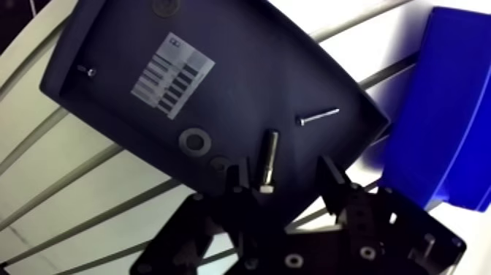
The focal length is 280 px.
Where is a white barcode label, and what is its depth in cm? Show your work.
Pixel: (177, 68)
Endpoints: (149, 61), (193, 91)
Size in the image = √((193 - 149)² + (91 - 61)²) = 53 px
Physical size ≈ 3.6 cm
Depth = focal length × physical size / size in the image = 280 × 3.6 / 53 = 19.0 cm
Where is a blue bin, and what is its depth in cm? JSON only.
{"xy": [437, 169], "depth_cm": 15.3}
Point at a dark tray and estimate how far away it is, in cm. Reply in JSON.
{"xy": [275, 80], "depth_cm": 18.5}
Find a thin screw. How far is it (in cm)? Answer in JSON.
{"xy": [304, 121], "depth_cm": 19.4}
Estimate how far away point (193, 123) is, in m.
0.195
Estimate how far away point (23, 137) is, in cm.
19.7
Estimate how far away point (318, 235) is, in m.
0.104
